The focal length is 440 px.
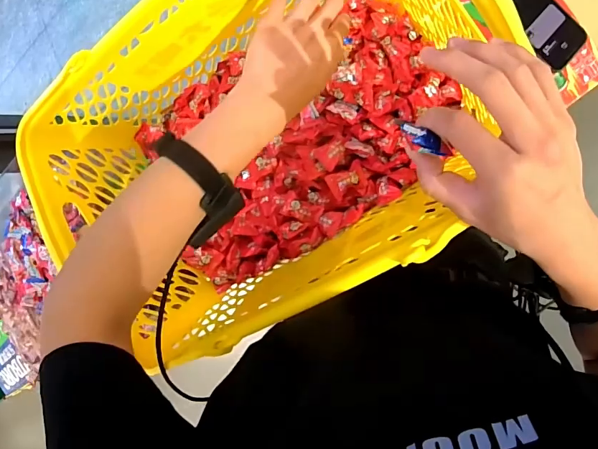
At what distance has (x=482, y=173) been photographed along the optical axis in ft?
0.736

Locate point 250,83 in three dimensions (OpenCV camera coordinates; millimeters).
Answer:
(-43, -122, 369)

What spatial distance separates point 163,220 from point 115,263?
2.08 inches

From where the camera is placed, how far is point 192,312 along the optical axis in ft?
1.688

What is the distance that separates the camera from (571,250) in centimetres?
25.0

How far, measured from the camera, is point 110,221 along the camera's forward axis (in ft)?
1.043

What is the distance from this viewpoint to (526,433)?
0.675 feet

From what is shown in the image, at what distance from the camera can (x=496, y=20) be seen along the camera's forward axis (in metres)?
0.257

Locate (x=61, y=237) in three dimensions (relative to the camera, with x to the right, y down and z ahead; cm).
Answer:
(-25.7, 2.1, 42.9)

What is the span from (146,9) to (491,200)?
1.068 ft

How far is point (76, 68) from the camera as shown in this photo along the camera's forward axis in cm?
37.2

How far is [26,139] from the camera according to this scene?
0.418 meters

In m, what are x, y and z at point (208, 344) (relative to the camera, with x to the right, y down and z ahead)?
(-0.081, 0.109, 0.379)

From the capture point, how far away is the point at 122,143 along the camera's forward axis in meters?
0.541
